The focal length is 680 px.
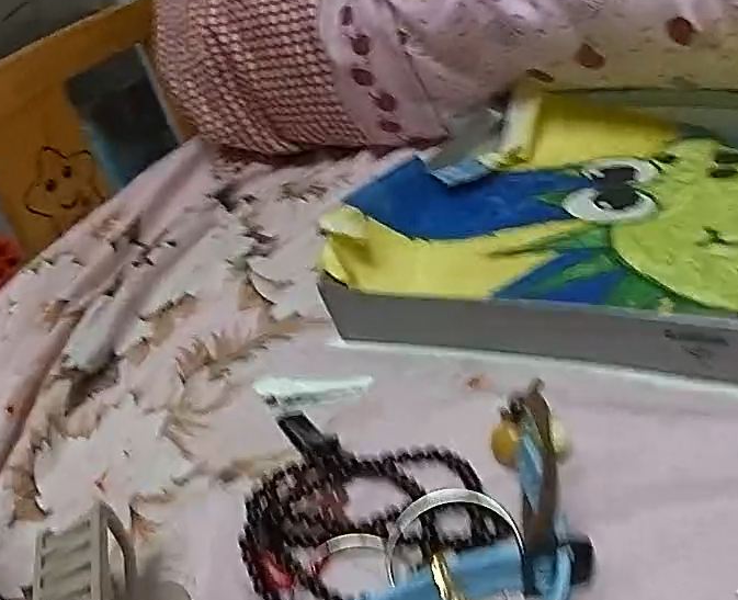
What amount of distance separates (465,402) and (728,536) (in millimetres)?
119

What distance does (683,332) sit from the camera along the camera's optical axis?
0.222 metres

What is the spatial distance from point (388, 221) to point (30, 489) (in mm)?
238

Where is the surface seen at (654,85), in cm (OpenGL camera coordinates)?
(17.0, 14.4, -38.4)

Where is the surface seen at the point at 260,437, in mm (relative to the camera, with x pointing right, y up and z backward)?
(-48, -59, -290)

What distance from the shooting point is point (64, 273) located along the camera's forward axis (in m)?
0.517

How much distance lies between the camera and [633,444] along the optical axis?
217 millimetres

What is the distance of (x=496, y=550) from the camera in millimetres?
178

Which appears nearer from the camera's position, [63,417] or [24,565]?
[24,565]

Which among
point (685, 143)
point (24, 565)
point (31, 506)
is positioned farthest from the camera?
point (685, 143)

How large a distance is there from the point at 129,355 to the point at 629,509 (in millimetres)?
307

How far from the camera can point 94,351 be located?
15.62 inches

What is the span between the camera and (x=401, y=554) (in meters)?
0.210

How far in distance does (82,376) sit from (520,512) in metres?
0.282

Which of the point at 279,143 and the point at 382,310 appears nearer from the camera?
the point at 382,310

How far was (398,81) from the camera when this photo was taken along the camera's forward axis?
45.7 centimetres

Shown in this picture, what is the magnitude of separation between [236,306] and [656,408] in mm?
247

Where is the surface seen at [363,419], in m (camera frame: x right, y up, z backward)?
(-0.002, -0.049, -0.277)

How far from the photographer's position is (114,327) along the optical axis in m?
0.421

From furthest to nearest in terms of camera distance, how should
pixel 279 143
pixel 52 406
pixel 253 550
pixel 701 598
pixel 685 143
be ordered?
pixel 279 143, pixel 685 143, pixel 52 406, pixel 253 550, pixel 701 598

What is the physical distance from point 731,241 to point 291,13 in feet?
1.144

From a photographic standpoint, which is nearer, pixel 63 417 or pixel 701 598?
pixel 701 598

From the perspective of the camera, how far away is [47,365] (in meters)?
0.405
